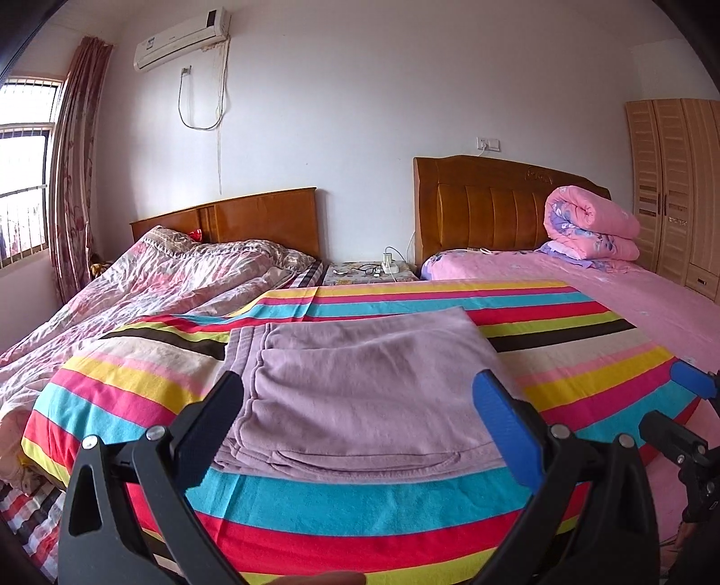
Q1. Answer this for the image: pixel column 456, row 448 closer to the camera than pixel column 489, row 144? True or false?
A1. true

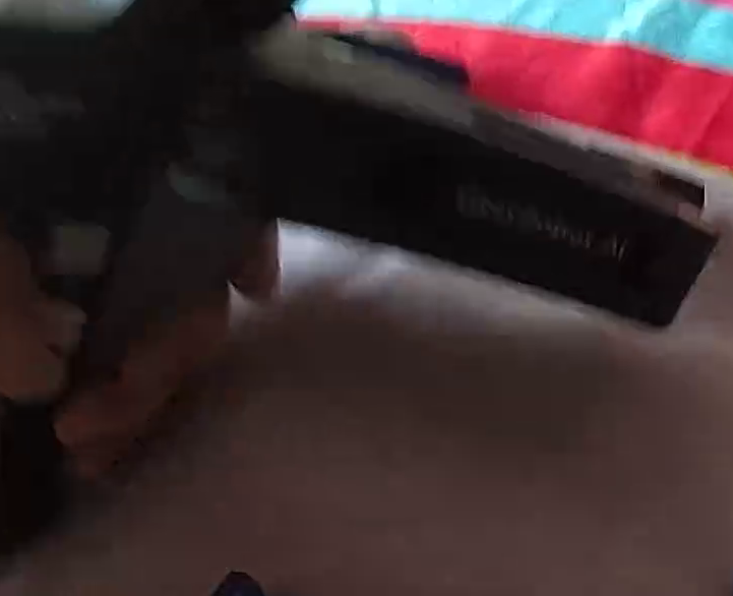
Q2. Answer this for the image: pixel column 85, row 107 closer to the camera than pixel column 77, row 371? True or false?
A2. true

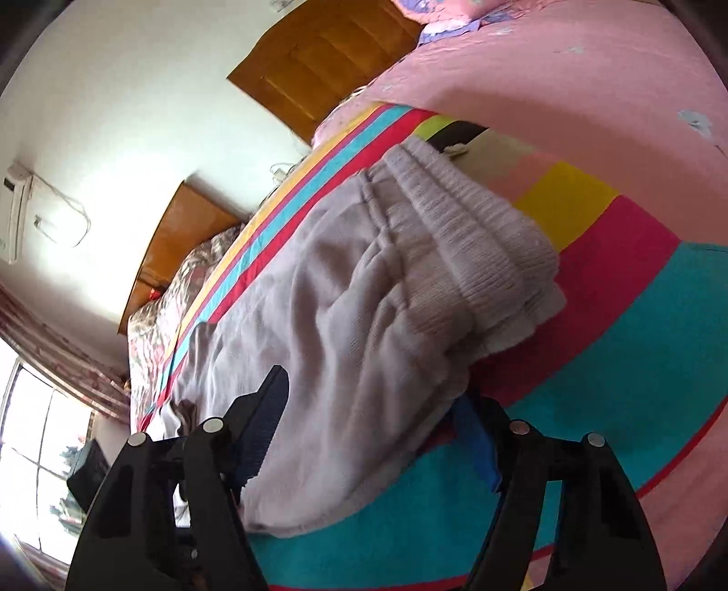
Q3. Answer this for the image: pixel column 218, row 362 closer to the camera than pixel column 231, row 427? True or false?
A3. false

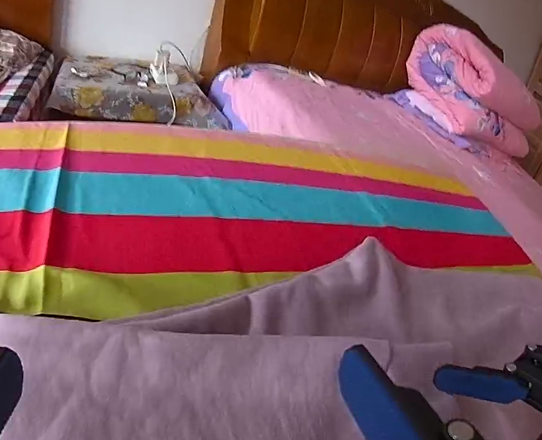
Q4. Answer this for the image: pixel column 396, row 83 closer to the camera than pixel column 320, row 100? True or false?
A4. false

